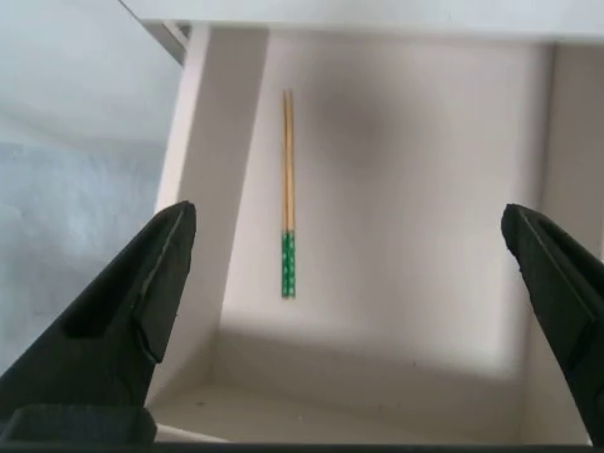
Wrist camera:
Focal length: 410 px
**Give me the range from the camera to the open drawer @ (204, 188).
[A] 40.6 centimeters
[B] 17.4 centimeters
[C] 26.5 centimeters**
A

**i need the depth for the surface at (578, 222)
[A] 30.9 centimeters
[B] 58.1 centimeters**
A

**Estimate the real-world distance between the open drawer @ (204, 188) and the surface at (175, 359).
[A] 9.5 centimeters
[B] 5.5 centimeters
[C] 3.2 centimeters
[D] 16.4 centimeters**
D

**From the camera's point of view, is the surface at (305, 170) or the surface at (175, 359) farther away?
[A] the surface at (175, 359)
[B] the surface at (305, 170)**
B

**I want the one farther from the camera, the surface at (84, 190) or the surface at (97, 35).
[A] the surface at (84, 190)
[B] the surface at (97, 35)**
A

**Range to the surface at (278, 389)?
[A] 43.8 centimeters
[B] 26.2 centimeters
[C] 9.4 centimeters
[D] 15.7 centimeters**
A

**What's the z-distance of the surface at (37, 157) from the camera?
[A] 100.9 centimeters
[B] 67.7 centimeters**
A

